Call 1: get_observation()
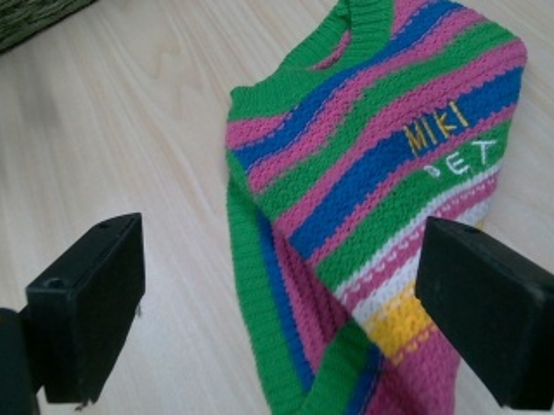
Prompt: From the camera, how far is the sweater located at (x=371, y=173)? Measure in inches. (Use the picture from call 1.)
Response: 6.6 in.

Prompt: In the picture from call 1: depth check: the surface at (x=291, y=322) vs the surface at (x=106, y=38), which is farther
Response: The surface at (x=106, y=38).

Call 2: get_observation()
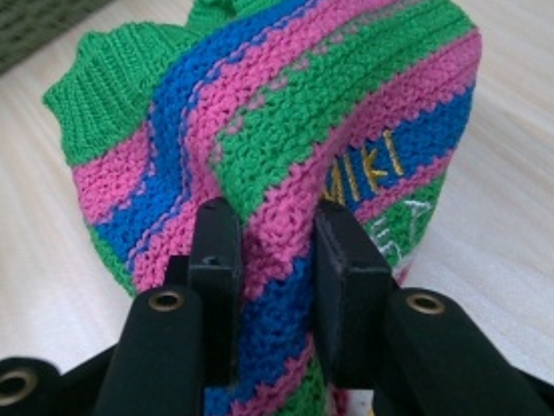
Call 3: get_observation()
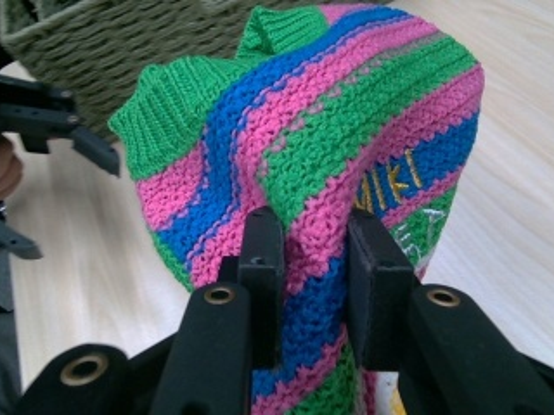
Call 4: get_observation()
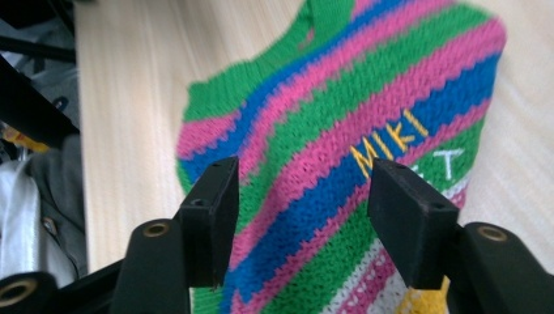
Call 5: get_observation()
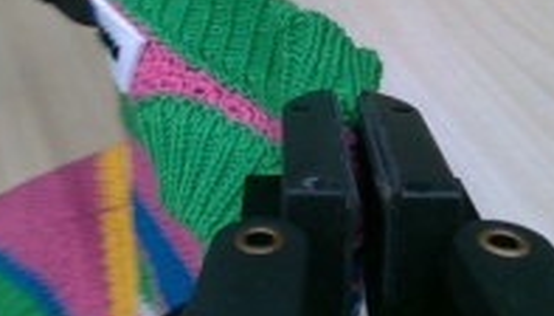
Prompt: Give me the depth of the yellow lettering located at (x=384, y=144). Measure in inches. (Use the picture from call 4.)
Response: 4.4 in.

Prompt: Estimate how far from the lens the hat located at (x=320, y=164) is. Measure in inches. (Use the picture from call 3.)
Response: 3.6 in.

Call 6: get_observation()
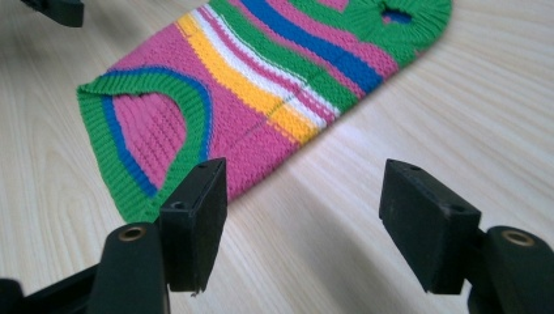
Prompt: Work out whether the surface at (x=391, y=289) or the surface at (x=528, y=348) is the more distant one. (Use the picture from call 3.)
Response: The surface at (x=528, y=348).

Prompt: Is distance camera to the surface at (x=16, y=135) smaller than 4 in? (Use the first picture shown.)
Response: No.

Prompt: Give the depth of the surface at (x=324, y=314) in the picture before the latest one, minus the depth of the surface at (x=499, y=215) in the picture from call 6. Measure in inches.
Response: -1.9 in.

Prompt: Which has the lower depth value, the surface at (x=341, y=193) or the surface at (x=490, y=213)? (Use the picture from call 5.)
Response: The surface at (x=341, y=193).

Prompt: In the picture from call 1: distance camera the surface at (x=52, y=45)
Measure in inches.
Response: 11.0 in.

